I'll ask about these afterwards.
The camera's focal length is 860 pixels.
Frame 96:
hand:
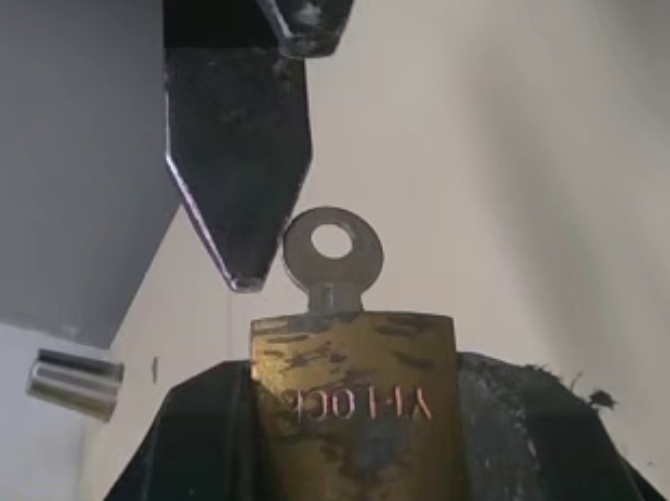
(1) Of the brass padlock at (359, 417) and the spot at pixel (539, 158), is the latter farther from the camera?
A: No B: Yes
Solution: B
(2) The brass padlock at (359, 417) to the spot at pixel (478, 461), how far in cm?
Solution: 1.3 cm.
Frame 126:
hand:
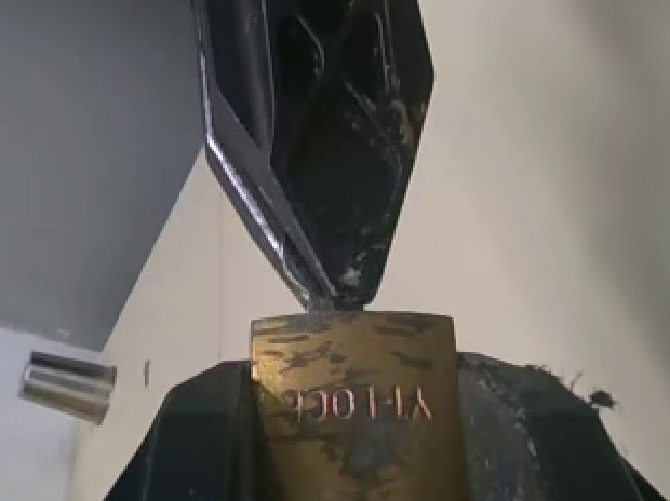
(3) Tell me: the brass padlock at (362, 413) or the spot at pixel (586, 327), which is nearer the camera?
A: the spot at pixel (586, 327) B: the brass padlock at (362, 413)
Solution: B
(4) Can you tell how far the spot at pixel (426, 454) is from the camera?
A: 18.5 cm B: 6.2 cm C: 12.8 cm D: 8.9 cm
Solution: D
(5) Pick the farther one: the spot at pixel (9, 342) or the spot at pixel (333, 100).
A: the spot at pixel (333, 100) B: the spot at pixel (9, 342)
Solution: B
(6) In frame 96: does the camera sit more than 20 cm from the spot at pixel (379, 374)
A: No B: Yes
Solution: A
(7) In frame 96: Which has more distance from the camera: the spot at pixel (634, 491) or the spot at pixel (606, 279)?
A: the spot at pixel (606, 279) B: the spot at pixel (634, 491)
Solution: A
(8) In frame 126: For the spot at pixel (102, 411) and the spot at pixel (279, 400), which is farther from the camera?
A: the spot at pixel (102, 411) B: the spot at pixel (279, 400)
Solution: A
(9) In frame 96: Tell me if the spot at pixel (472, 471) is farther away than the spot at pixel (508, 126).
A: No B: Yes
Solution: A
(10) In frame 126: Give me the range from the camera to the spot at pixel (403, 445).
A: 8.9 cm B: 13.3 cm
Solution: A
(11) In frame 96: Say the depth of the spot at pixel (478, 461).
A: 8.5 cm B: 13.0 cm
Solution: A
